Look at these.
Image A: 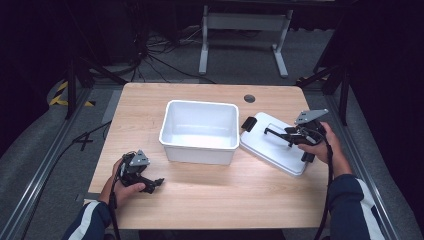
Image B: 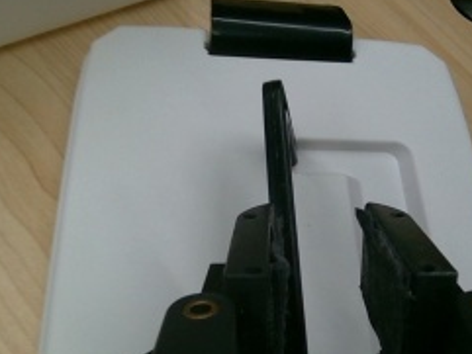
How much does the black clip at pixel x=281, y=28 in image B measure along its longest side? 6.7 centimetres
